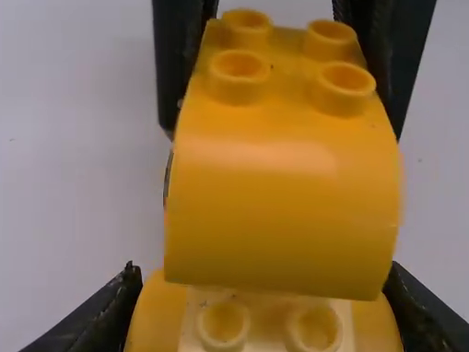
Prompt: What's the planar correction from the current tool axis to the curved yellow block at pixel <283, 208> in m? Answer in JSON. Use signs: + is right and down.
Response: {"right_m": 0.005, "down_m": -0.043}

